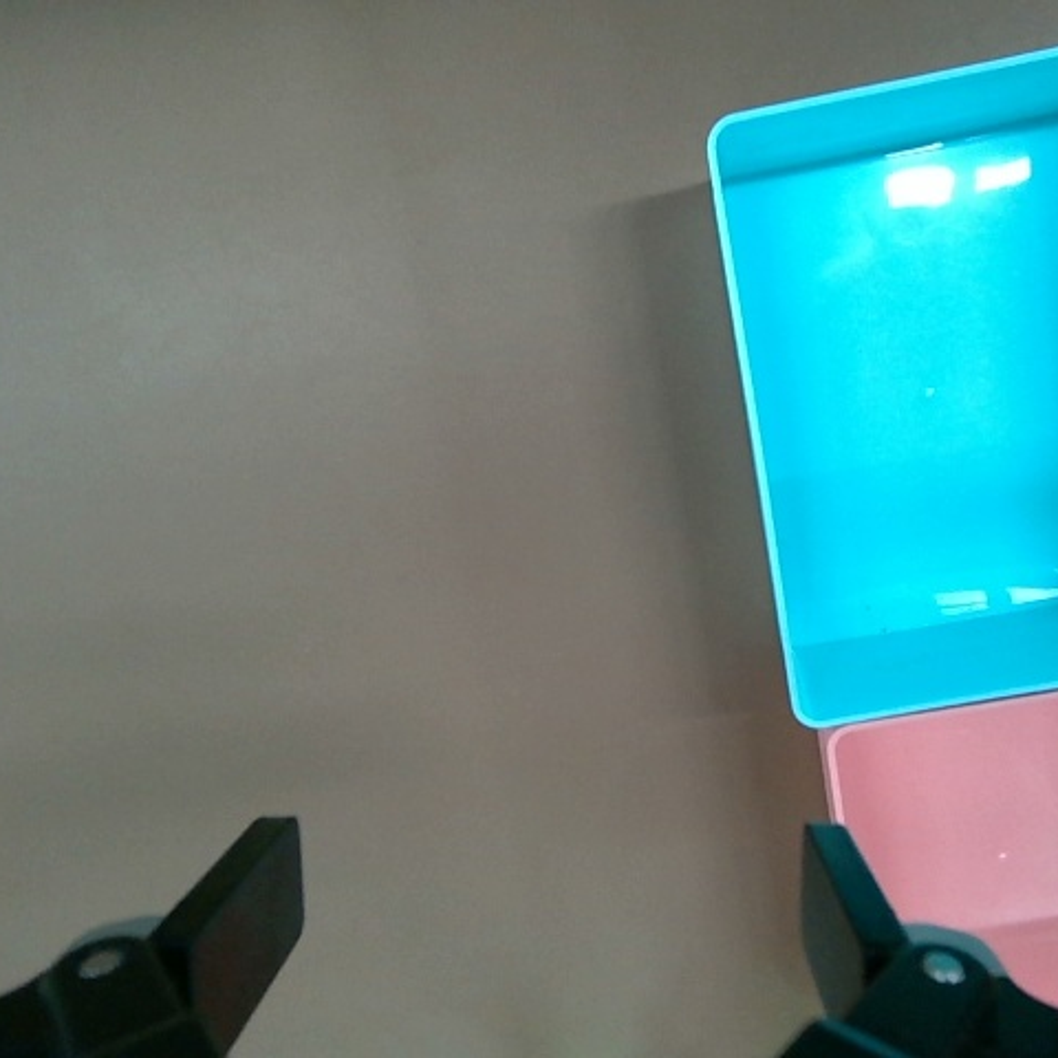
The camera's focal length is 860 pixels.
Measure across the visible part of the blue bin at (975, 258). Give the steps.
True span ≈ 31.8 cm
Edges: (958, 69), (1052, 687)
Span in pixels = √((1052 - 958)² + (687 - 69)²) = 625 px
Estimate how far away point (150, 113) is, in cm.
50.7
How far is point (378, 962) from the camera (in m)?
0.61
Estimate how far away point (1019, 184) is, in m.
0.50
